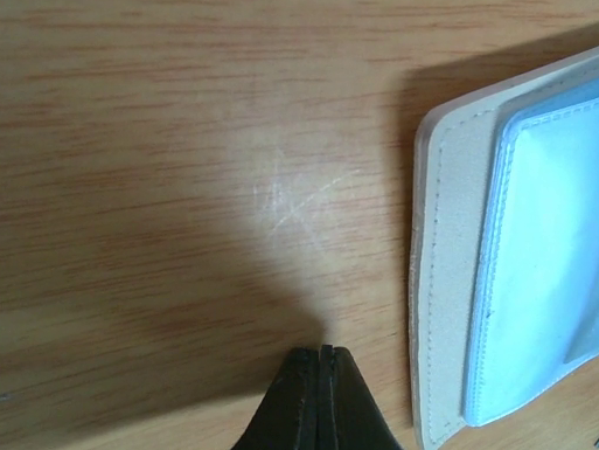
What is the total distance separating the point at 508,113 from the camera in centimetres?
7.7

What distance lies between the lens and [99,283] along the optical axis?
68 millimetres

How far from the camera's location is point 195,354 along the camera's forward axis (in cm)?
8.3

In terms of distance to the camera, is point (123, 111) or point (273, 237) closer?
point (123, 111)

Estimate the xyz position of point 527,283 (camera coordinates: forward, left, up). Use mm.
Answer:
(104, -53, -13)

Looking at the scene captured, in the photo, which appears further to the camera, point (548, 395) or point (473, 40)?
point (548, 395)

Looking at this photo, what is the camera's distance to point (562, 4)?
7.8cm

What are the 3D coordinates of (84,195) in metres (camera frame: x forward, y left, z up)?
(0.061, 0.028, 0.004)

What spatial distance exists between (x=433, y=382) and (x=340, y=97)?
3.14 inches

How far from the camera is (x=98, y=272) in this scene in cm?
6.7

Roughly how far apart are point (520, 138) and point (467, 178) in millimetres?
11

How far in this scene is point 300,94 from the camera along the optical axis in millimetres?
66

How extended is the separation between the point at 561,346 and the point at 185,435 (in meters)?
0.104

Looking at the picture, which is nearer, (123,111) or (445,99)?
(123,111)

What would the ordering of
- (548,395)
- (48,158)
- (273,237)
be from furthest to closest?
1. (548,395)
2. (273,237)
3. (48,158)

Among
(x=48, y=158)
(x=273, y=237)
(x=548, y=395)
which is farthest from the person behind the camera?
(x=548, y=395)

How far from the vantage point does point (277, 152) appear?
0.070 meters

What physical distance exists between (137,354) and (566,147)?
87 mm

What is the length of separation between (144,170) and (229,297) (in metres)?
0.028

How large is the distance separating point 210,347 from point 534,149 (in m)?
0.069

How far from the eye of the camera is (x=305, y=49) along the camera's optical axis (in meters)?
0.063

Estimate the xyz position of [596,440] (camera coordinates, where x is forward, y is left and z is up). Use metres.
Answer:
(0.231, -0.152, -0.110)

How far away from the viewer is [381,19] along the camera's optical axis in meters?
0.065
